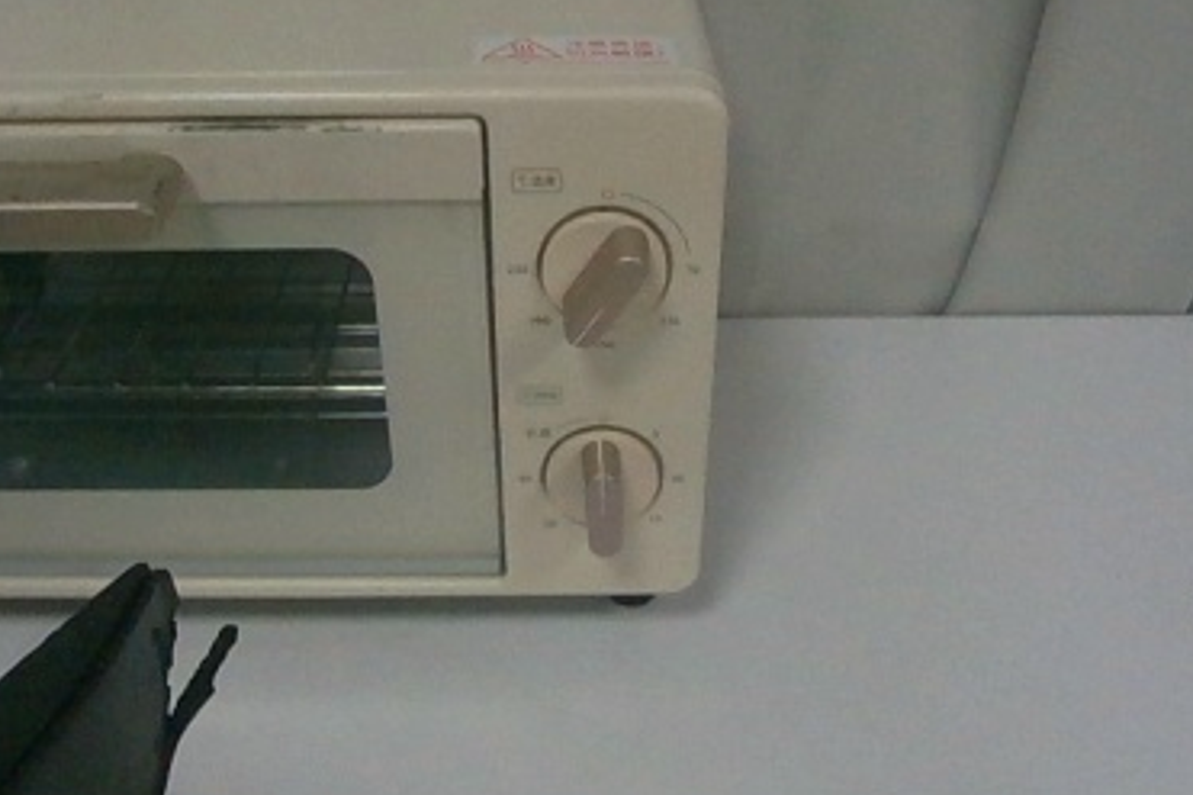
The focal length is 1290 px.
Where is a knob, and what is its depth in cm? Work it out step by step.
Position in the image: (615, 281)
Opposite edges: (550, 297), (662, 241)
Size in pixels = sqrt((662 - 550)**2 + (297 - 241)**2) = 125 px
Physical size ~ 3.5 cm
Depth = focal length * physical size / size in pixels = 1290 * 3.5 / 125 = 36.1 cm
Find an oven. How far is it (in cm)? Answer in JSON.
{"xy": [120, 239], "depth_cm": 31.7}
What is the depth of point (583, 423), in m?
0.380
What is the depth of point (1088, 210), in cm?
56.8
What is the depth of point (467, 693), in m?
0.425
